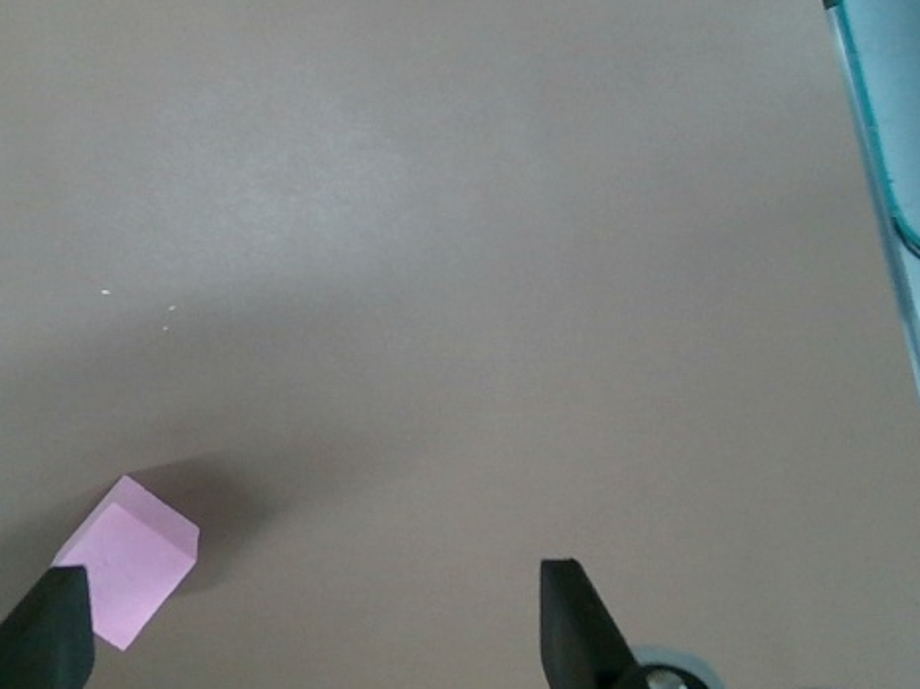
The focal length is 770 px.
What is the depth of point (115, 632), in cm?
41.9
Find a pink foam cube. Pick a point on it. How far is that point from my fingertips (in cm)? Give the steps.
Where the fingertips would meet: pixel (317, 571), depth ≈ 16.4 cm
Pink foam cube: pixel (127, 559), depth ≈ 41.8 cm
Forward = object depth - fingertip depth = 41.8 - 16.4 = 25.4 cm
Right of the fingertips ≈ -12.1 cm
Down from the fingertips ≈ 8.7 cm
Distance = √(forward² + right² + down²) = √(25.4² + (-12.1)² + 8.7²) = 29.4 cm
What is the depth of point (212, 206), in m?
0.481
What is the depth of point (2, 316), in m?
0.458
